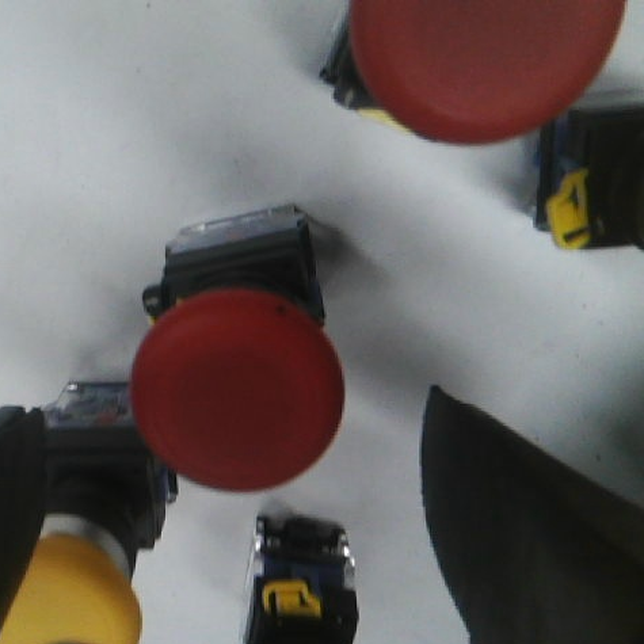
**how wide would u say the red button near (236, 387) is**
About 1.5 inches

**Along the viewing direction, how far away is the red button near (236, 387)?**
About 4.6 inches

